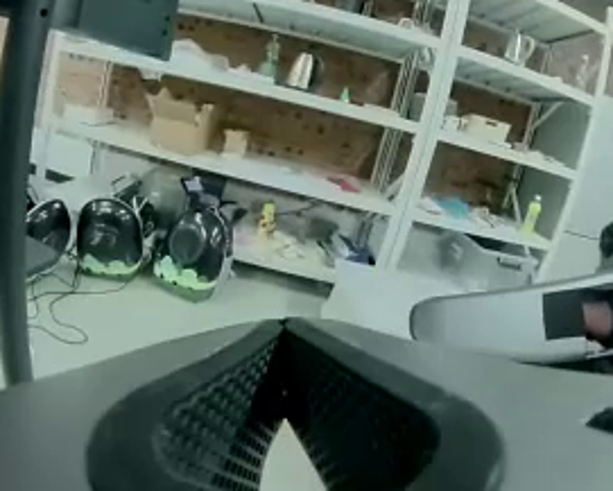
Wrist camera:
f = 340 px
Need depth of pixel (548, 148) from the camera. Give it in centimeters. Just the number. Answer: 203.3
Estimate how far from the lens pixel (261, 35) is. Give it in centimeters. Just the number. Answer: 195.1
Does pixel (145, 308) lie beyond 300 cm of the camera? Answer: Nope.
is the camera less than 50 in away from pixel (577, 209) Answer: Nope.
